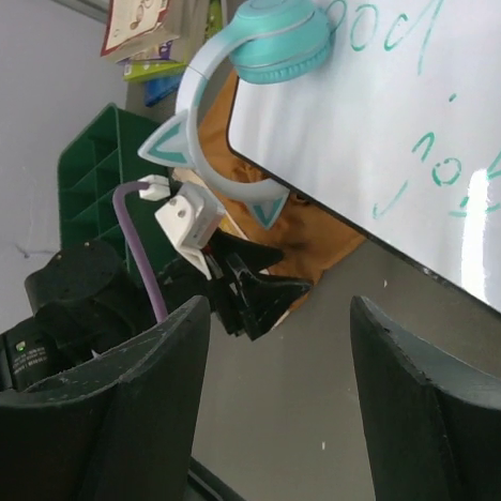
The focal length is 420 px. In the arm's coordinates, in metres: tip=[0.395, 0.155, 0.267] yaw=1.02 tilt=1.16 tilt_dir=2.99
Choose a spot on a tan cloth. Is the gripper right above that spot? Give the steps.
Tan cloth: at (315, 241)
Spot straight below the gripper: (467, 304)
Error right in the image ≈ -0.163 m
Error up in the image ≈ 0.065 m
Image right, in the arm's axes = (cos(yaw), sin(yaw)) = (cos(1.02), sin(1.02)) = (0.523, 0.852)
Image up, in the arm's axes = (-sin(yaw), cos(yaw)) = (-0.852, 0.523)
Move = error right * image right + error up * image up = -0.163 * (0.523, 0.852) + 0.065 * (-0.852, 0.523) = (-0.141, -0.105) m
Goal = tip + move = (0.395, 0.155) + (-0.141, -0.105) = (0.254, 0.050) m
Distance to move = sqrt((-0.141)^2 + (-0.105)^2) = 0.176 m
Lined up (within 0.02 m)? 0.176 >= 0.02, so no
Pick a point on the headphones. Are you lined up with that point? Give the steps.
Headphones: at (276, 38)
Spot straight below the gripper: (467, 304)
Error right in the image ≈ -0.102 m
Error up in the image ≈ 0.204 m
Image right, in the arm's axes = (cos(yaw), sin(yaw)) = (cos(1.02), sin(1.02)) = (0.523, 0.852)
Image up, in the arm's axes = (-sin(yaw), cos(yaw)) = (-0.852, 0.523)
Move = error right * image right + error up * image up = -0.102 * (0.523, 0.852) + 0.204 * (-0.852, 0.523) = (-0.227, 0.020) m
Goal = tip + move = (0.395, 0.155) + (-0.227, 0.020) = (0.168, 0.175) m
Distance to move = sqrt((-0.227)^2 + 0.020^2) = 0.228 m
Lined up (within 0.02 m)? 0.228 >= 0.02, so no
